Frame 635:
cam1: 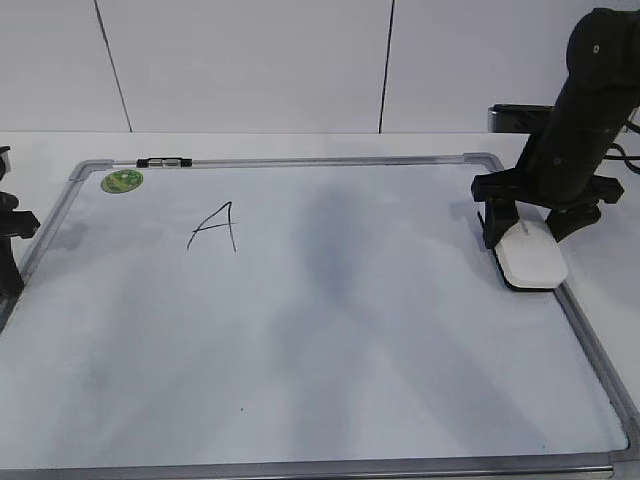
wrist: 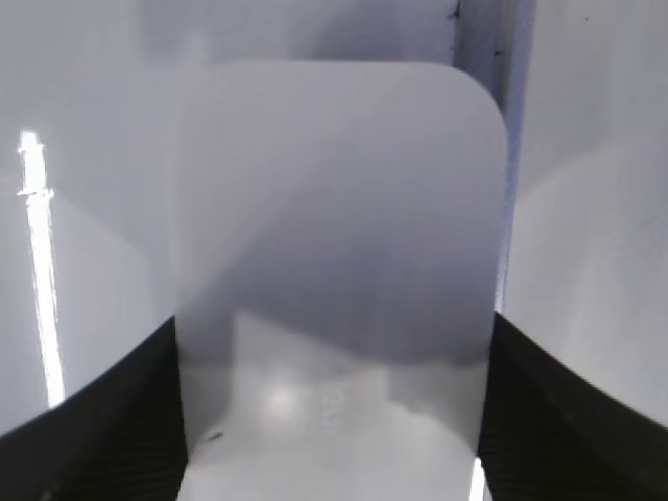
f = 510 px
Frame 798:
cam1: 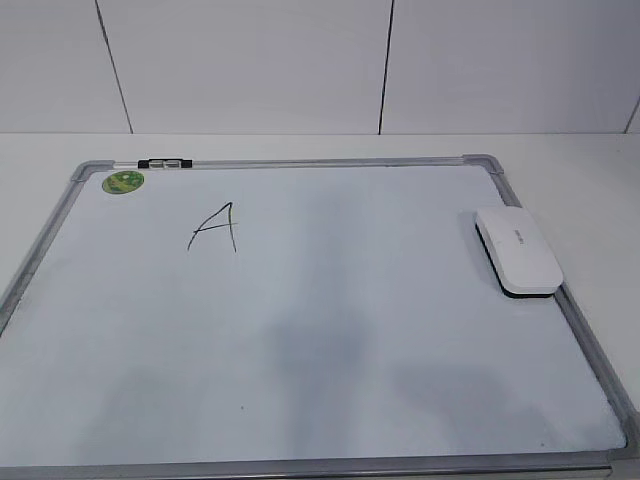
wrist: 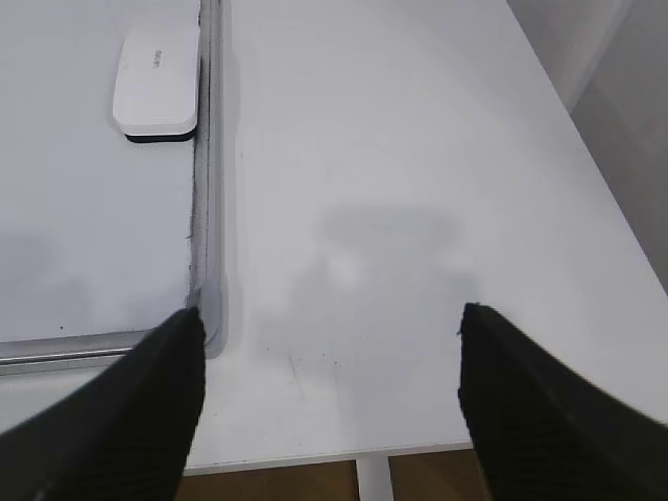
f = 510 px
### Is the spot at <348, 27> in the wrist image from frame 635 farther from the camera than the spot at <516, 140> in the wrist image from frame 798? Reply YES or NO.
NO

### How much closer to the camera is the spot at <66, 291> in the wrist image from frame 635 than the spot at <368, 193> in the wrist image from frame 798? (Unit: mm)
239

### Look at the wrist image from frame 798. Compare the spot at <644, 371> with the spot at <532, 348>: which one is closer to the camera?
spot at <532, 348>

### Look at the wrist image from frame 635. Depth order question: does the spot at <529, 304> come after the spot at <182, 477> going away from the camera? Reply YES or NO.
YES

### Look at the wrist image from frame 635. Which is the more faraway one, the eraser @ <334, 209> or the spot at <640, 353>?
spot at <640, 353>

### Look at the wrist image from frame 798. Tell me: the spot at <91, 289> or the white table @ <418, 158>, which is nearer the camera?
spot at <91, 289>

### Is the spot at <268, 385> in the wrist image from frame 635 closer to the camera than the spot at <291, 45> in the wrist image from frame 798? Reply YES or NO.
YES

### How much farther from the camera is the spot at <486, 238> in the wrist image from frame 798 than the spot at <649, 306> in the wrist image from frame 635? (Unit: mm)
232

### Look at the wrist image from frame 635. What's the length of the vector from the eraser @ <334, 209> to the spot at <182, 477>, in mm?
62

